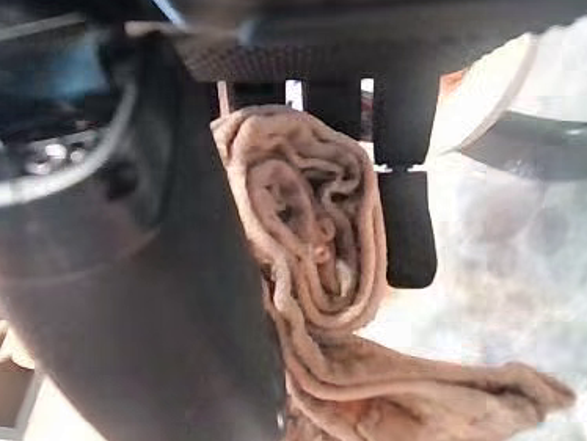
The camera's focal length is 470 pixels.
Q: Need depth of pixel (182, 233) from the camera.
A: 6.2 cm
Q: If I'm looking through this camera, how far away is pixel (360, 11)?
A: 5.7 cm
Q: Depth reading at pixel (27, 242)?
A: 5.3 cm
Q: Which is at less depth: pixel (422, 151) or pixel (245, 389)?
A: pixel (245, 389)
